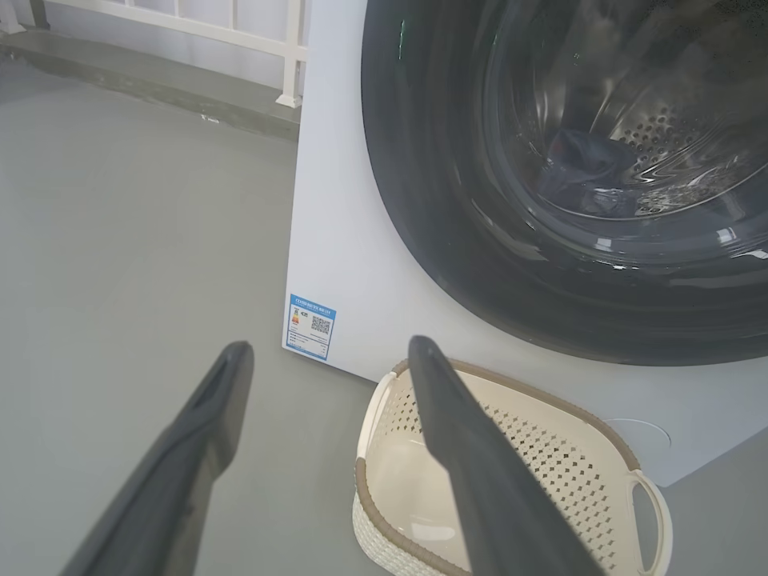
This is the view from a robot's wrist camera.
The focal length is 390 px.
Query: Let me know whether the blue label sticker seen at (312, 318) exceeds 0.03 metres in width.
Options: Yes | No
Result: Yes
